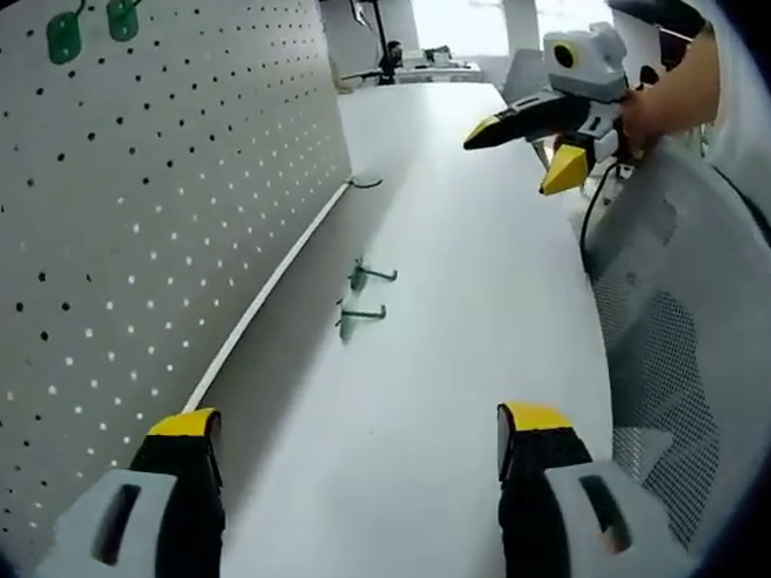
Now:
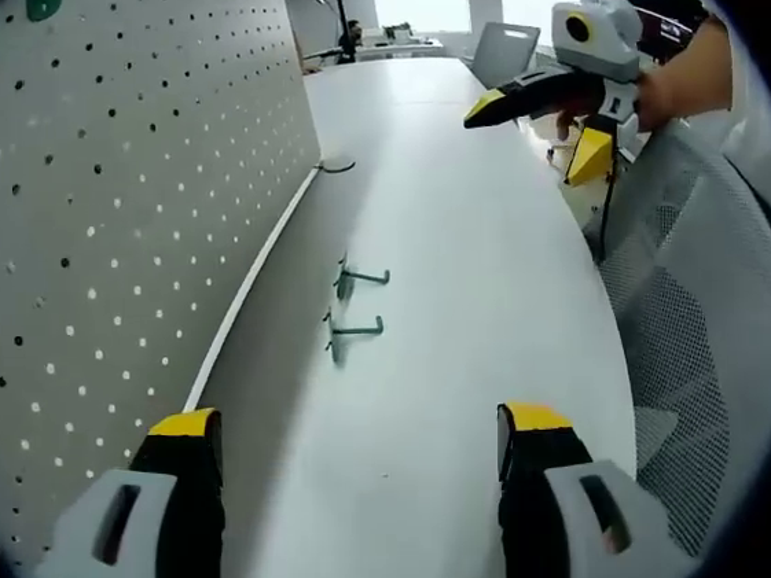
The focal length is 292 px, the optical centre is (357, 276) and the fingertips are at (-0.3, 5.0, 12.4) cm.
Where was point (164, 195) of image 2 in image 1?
[199, 207]
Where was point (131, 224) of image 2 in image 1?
[167, 229]
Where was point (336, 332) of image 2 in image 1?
[346, 314]
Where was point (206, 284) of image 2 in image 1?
[229, 285]
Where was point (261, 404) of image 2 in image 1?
[270, 380]
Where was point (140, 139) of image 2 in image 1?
[180, 158]
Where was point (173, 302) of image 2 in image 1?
[198, 295]
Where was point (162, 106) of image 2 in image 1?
[201, 131]
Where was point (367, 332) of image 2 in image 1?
[373, 317]
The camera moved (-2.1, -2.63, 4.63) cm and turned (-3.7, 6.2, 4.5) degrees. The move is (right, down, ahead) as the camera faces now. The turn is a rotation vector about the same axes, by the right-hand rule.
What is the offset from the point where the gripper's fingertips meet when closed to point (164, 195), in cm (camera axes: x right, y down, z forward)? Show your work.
In image 1: (199, 207)
Lens distortion: too large to triangulate
Depth ≈ 16.4 cm
Right of the camera ≈ -13.4 cm
Down from the camera ≈ -5.6 cm
From the fingertips = (right, down, depth) - fingertips = (-13.4, -5.6, 16.4) - (-0.3, 5.0, 12.4) = (-13.1, -10.6, 4.0) cm
Between the fingers? no
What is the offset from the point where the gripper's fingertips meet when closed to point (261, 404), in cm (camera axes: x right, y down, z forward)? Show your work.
In image 1: (270, 380)
Lens distortion: too large to triangulate
Depth ≈ 19.5 cm
Right of the camera ≈ -7.1 cm
Down from the camera ≈ 9.6 cm
From the fingertips = (right, down, depth) - fingertips = (-7.1, 9.6, 19.5) - (-0.3, 5.0, 12.4) = (-6.8, 4.6, 7.1) cm
Between the fingers? no
